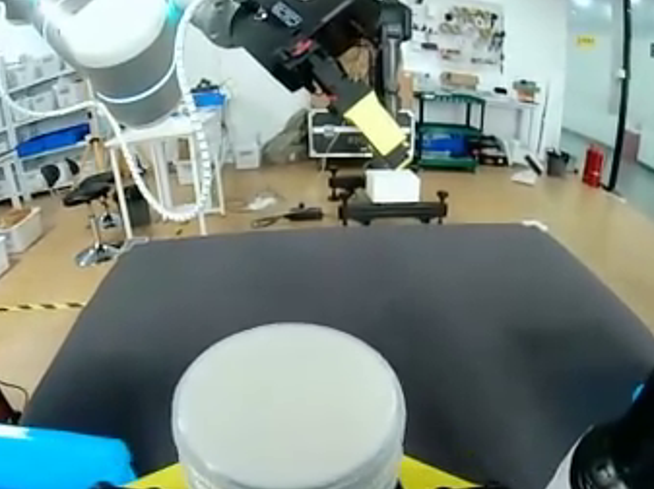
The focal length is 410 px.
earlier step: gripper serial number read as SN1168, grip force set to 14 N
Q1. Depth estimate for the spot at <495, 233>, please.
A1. 0.61 m

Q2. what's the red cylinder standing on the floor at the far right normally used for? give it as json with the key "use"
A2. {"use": "putting out fires"}

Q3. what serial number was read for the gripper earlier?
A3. the gripper's serial number was read as SN1168.

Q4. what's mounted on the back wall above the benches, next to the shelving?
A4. a bunch of hanging tools

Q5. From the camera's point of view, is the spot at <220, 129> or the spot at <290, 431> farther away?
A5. The spot at <220, 129>

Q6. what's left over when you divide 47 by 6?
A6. 5

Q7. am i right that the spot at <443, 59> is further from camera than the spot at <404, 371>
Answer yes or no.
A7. Yes

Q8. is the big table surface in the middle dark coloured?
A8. yes, the tabletop is dark grey or black.

